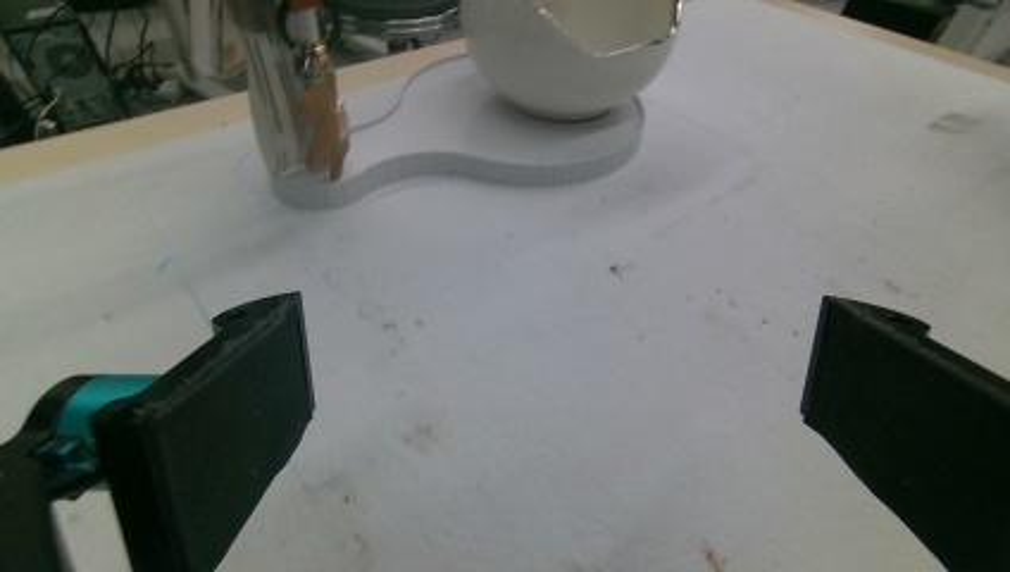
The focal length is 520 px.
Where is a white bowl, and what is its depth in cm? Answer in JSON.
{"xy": [570, 53], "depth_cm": 28.0}
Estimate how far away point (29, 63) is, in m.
1.17
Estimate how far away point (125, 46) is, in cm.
181.0
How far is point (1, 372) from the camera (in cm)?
20.0
